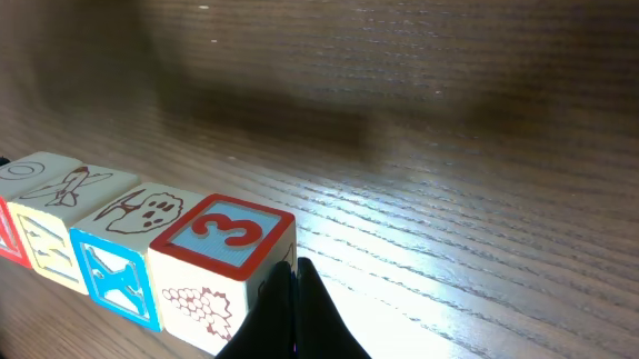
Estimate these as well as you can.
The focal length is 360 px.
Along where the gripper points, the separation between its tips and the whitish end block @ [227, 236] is 0.9cm.
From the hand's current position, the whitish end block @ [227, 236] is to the left.
